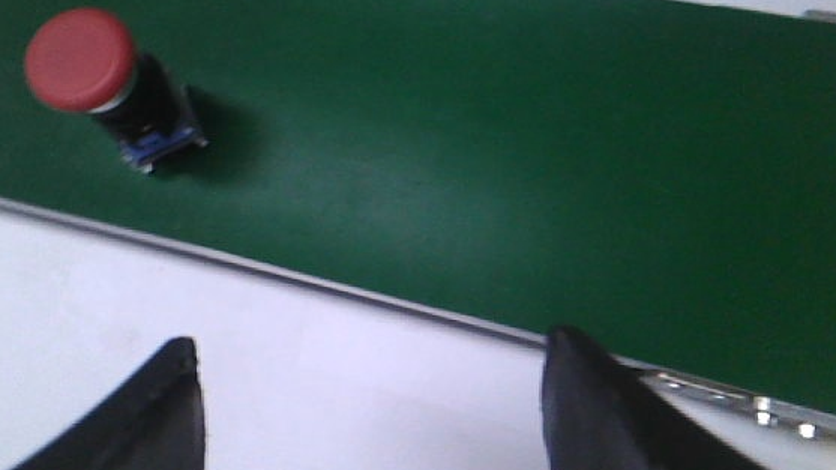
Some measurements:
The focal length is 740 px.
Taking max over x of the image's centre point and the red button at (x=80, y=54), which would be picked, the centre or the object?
The centre
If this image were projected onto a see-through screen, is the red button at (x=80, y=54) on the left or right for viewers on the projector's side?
Left
